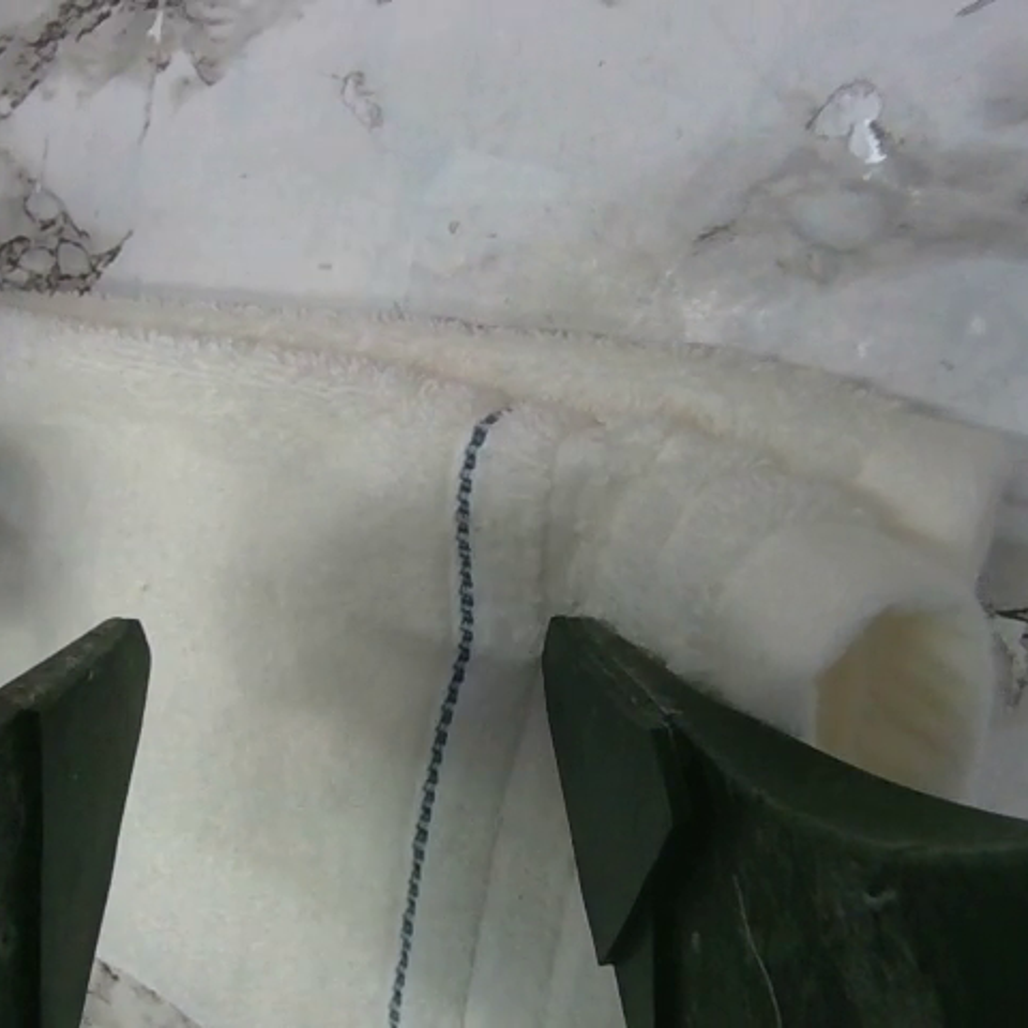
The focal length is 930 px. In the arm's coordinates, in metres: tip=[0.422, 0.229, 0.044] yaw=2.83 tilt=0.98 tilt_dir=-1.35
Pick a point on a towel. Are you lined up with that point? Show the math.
Towel: at (341, 512)
Going straight down, the gripper lands at: (419, 615)
Offset right in the picture ≈ -0.017 m
Offset up in the picture ≈ 0.018 m
Picture right, in the arm's axes = (cos(yaw), sin(yaw)) = (cos(2.83), sin(2.83)) = (-0.952, 0.307)
Picture up, in the arm's axes = (-sin(yaw), cos(yaw)) = (-0.307, -0.952)
Move = offset right × picture right + offset up × picture up = -0.017 × (-0.952, 0.307) + 0.018 × (-0.307, -0.952) = (0.011, -0.022) m
Goal = tip + move = (0.422, 0.229) + (0.011, -0.022) = (0.433, 0.207) m
Length of the move = √(0.011² + (-0.022)²) = 0.025 m
Lined up (within 0.02 m)? 0.025 ≥ 0.02, so no
